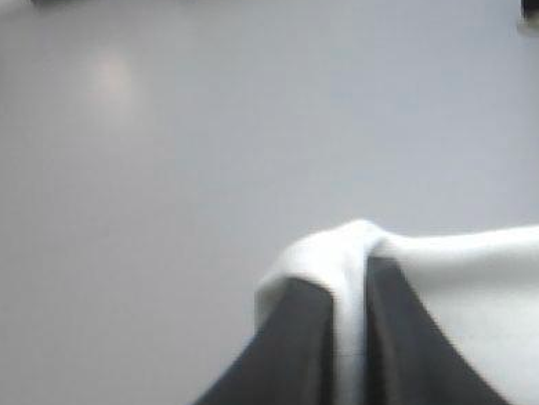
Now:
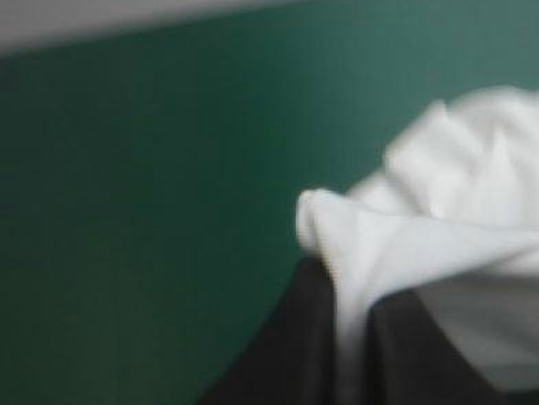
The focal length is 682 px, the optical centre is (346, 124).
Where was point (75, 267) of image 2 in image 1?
out of view
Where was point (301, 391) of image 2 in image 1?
on the gripper
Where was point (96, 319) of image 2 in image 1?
out of view
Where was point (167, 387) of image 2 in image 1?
out of view
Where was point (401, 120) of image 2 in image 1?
out of view
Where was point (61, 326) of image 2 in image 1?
out of view
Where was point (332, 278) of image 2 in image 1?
on the gripper
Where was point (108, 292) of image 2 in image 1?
out of view
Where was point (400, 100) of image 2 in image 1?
out of view
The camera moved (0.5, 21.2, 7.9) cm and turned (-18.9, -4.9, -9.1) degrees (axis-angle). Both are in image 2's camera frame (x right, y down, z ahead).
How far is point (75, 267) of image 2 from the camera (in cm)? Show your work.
Same point in image 1: out of view, so can't triangulate
Depth: about 43.2 cm
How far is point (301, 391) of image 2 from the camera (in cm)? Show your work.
Same point in image 1: it moves with the camera, so can't triangulate
Depth: about 7.6 cm
